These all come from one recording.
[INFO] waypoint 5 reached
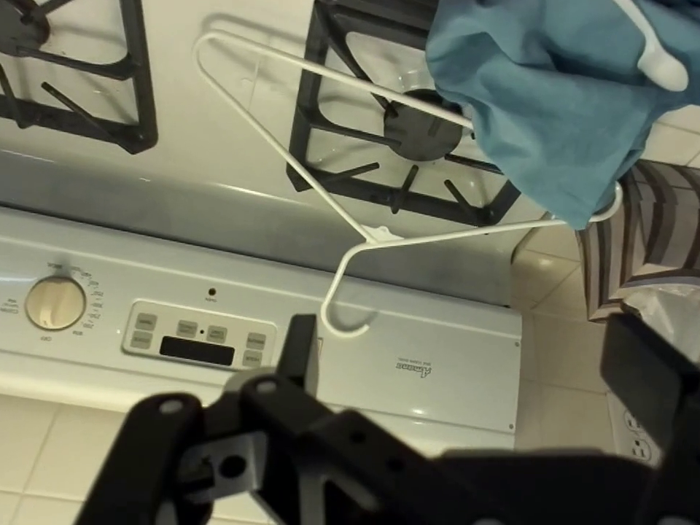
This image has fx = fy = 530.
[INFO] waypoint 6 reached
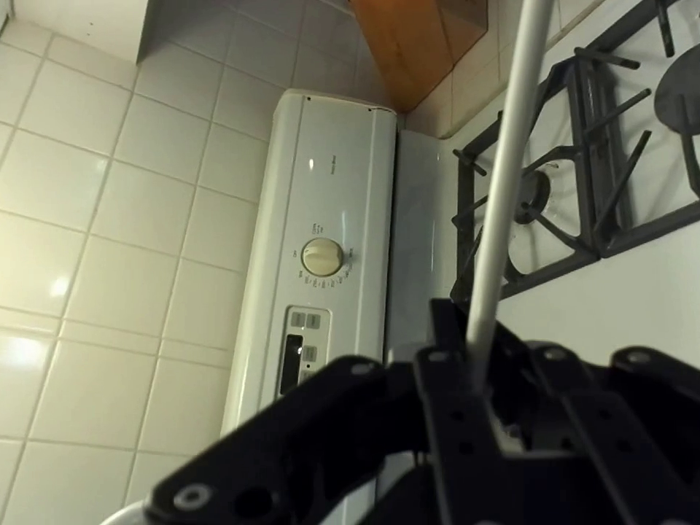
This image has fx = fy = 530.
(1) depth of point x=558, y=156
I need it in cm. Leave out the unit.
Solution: 57.6
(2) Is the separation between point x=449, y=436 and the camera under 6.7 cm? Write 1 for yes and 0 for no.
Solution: 0
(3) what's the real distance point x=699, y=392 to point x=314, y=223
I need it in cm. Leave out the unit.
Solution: 59.1
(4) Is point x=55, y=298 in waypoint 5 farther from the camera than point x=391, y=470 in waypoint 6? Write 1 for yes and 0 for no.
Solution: 0
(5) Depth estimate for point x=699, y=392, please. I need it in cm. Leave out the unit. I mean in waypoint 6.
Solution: 10.7
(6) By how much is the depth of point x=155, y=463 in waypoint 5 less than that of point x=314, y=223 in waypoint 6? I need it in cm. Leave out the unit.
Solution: 59.1
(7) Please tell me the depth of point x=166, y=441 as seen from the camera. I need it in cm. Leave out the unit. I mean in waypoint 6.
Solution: 63.5
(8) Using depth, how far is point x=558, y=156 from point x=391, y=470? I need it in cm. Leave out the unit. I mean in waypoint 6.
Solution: 40.6
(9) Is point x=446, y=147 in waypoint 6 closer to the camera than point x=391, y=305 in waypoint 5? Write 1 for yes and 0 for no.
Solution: 0
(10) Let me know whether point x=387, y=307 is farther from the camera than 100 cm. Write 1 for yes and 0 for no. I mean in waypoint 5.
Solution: 0
